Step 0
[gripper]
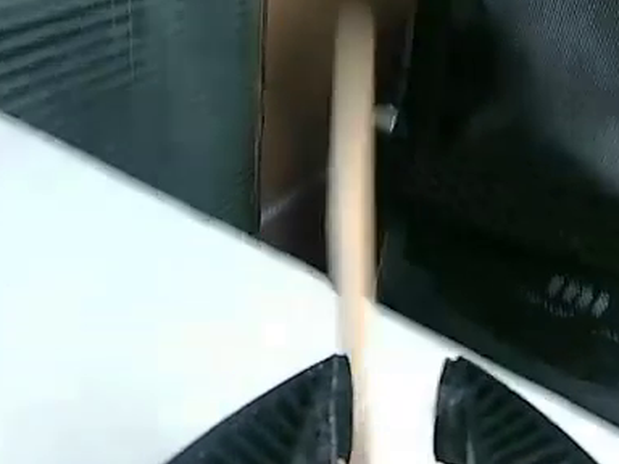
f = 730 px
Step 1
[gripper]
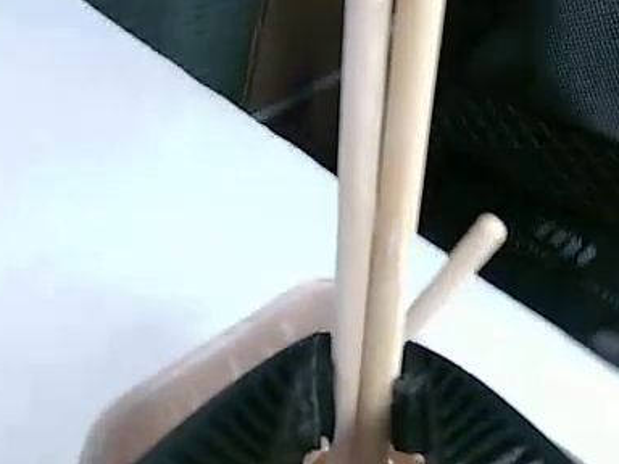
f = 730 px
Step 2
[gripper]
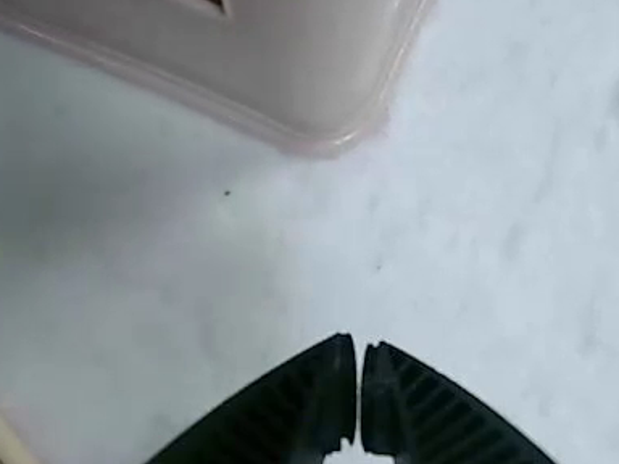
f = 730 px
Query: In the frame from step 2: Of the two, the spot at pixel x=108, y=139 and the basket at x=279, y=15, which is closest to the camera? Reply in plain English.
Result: The basket at x=279, y=15 is closer.
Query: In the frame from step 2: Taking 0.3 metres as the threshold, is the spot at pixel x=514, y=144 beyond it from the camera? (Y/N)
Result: N
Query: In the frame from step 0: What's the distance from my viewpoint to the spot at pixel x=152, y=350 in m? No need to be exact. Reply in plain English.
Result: 0.42 metres or so.
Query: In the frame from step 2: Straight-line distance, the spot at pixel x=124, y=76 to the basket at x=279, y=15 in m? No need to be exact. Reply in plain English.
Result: Just about 0.08 metres.
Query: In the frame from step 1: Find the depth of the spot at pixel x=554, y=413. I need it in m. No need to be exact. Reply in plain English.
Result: It's about 0.37 metres away.
